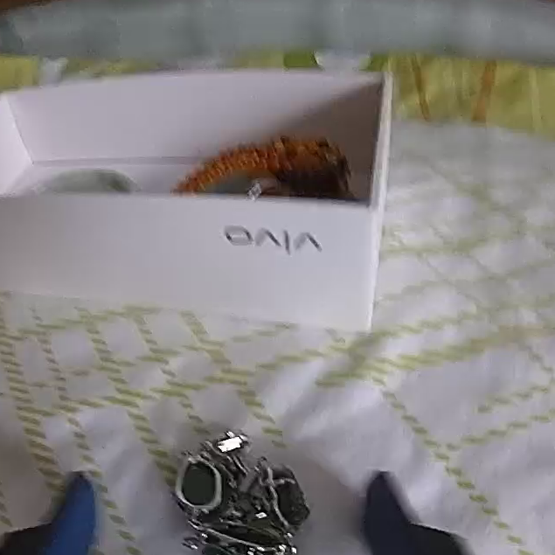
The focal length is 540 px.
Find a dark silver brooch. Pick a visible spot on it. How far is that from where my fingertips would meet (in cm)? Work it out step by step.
Where the fingertips would meet: at (234, 500), depth: about 12.9 cm
Dark silver brooch: at (245, 509), depth: about 11.7 cm
Forward = object depth - fingertip depth = 11.7 - 12.9 = -1.2 cm
Right of the fingertips: about 0.2 cm
Down from the fingertips: about -0.1 cm
Straight-line distance = sqrt(forward^2 + right^2 + down^2) = sqrt((-1.2)^2 + 0.2^2 + (-0.1)^2) = 1.2 cm
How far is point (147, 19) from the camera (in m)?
0.332
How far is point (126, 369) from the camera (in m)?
0.162
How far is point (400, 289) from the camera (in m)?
0.171
